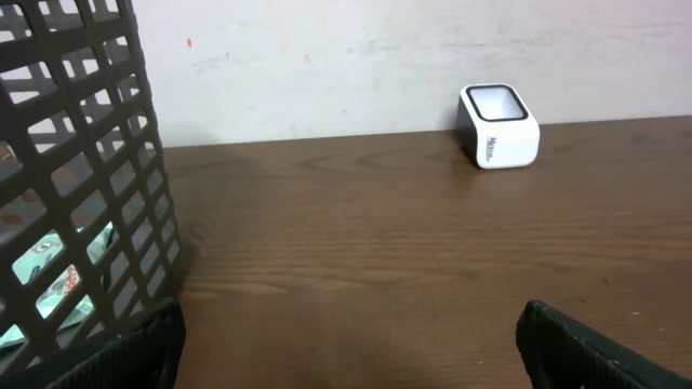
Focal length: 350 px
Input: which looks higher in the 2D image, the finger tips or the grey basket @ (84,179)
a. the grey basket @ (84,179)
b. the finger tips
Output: a.
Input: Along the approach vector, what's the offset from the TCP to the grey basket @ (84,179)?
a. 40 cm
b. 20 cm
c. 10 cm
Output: c.
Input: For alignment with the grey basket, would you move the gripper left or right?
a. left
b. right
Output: a.
